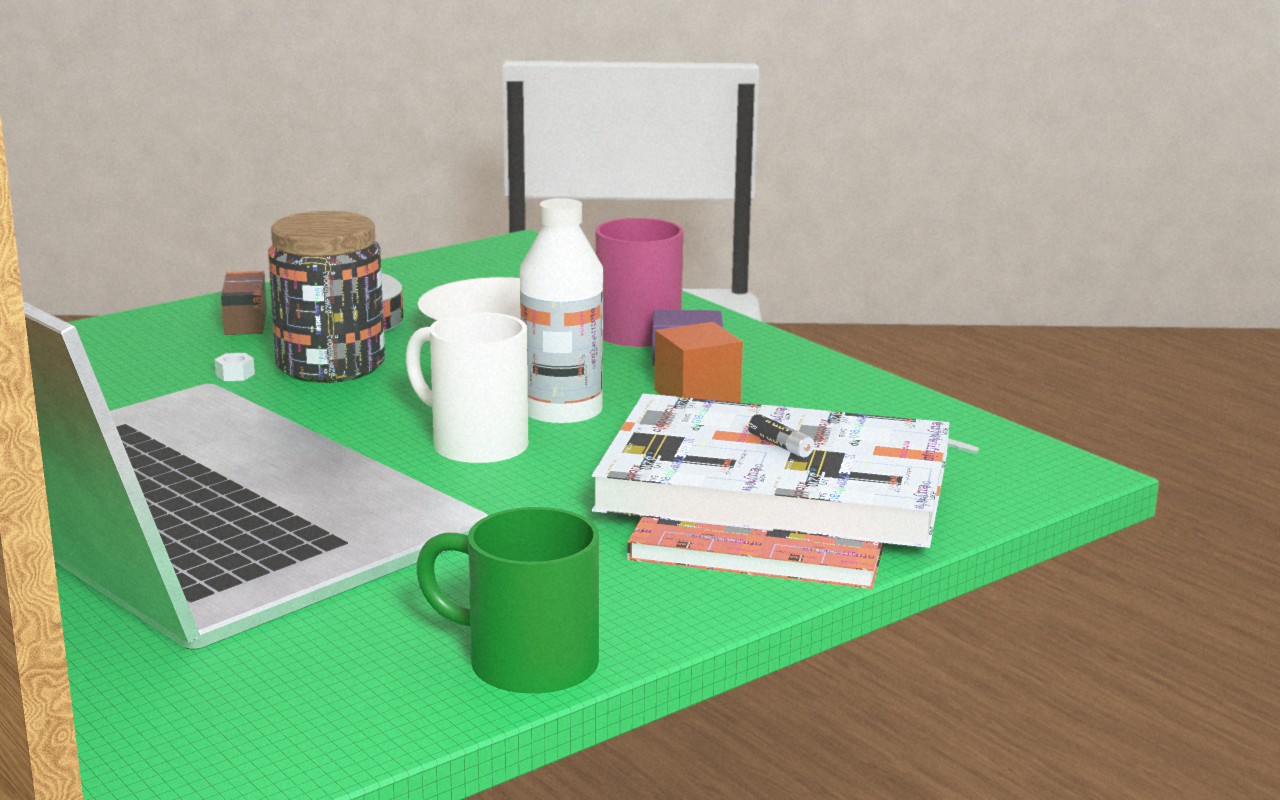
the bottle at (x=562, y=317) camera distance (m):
1.30
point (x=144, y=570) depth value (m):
1.00
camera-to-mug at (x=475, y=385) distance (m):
1.24
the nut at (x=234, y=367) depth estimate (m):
1.40
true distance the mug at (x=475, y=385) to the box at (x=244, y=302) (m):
0.34
